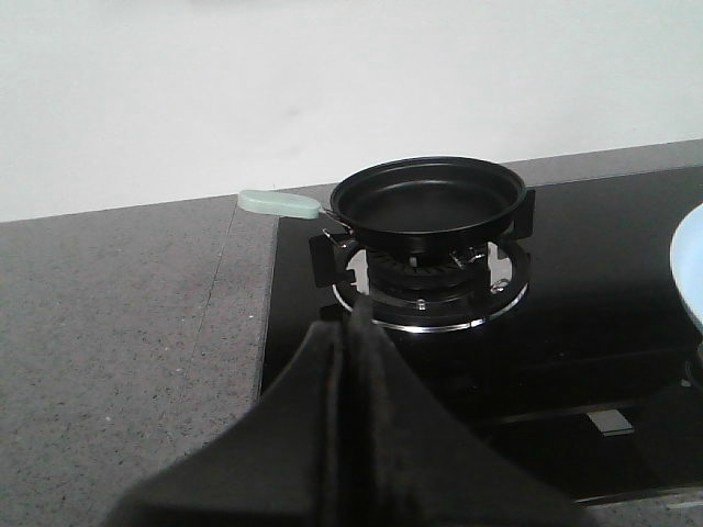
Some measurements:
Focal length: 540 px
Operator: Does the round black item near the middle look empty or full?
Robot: Empty
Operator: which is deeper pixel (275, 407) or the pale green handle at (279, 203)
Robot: pale green handle at (279, 203)
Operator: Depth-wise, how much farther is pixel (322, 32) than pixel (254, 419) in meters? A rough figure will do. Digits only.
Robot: 0.58
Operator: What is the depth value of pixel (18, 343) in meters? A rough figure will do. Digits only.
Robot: 0.48
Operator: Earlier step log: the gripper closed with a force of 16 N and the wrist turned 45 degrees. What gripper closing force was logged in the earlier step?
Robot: The gripper closed with a force of 16 N.
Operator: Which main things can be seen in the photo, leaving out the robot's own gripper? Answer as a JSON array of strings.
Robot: ["black frying pan with pale green handle", "black gas stove", "speckled grey countertop", "white wall", "pale blue curved object at the right edge"]
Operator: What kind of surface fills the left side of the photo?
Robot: A speckled grey countertop
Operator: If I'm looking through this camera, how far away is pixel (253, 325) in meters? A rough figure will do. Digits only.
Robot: 0.47
